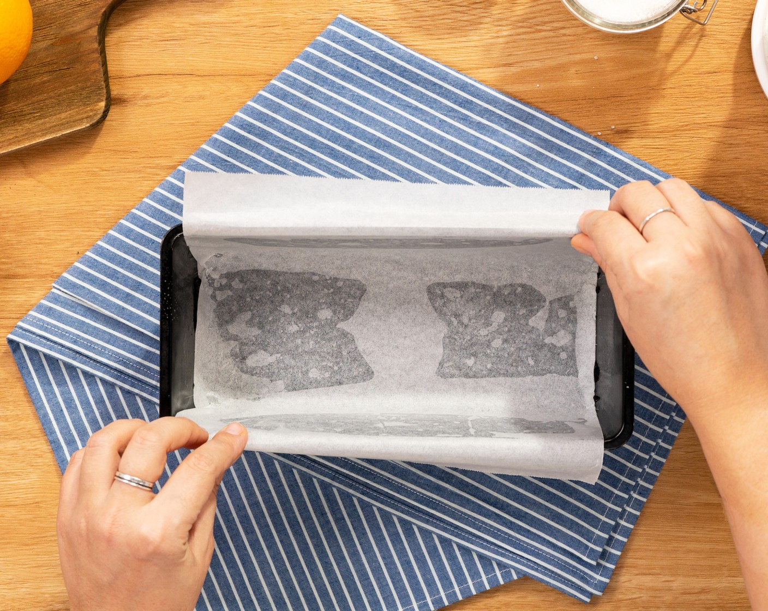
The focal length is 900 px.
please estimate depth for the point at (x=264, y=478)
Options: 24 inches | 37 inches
24 inches
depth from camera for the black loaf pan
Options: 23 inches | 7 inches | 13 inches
23 inches
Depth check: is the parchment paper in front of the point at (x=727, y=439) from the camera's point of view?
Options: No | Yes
No
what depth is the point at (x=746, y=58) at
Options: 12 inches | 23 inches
23 inches
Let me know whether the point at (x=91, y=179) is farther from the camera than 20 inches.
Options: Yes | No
Yes
